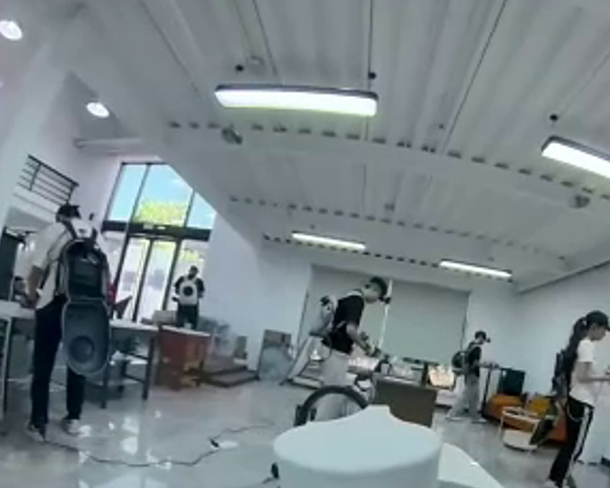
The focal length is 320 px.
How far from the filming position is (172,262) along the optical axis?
5.50 meters

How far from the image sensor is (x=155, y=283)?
17.980 feet

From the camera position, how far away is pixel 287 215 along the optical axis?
499.9cm

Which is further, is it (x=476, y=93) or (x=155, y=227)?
(x=155, y=227)

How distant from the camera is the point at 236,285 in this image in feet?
17.03

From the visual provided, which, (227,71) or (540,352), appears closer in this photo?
(227,71)

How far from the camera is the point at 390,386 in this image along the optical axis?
6.813 ft

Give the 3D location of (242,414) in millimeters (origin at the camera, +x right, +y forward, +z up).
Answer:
(-727, 3188, -1815)

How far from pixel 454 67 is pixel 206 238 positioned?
4.53 metres

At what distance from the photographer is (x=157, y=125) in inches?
130.96

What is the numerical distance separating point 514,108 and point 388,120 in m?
1.04

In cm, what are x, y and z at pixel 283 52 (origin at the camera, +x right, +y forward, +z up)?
(-18.0, 231.4, 140.3)

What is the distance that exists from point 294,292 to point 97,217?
14.725 ft

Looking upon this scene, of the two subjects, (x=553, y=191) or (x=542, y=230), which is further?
(x=542, y=230)

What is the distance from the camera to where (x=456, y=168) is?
9.409 feet

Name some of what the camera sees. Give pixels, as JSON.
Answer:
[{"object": "cap", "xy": [358, 478]}]

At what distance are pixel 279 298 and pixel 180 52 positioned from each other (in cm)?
352.0

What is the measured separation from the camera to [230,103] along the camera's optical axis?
246.0cm
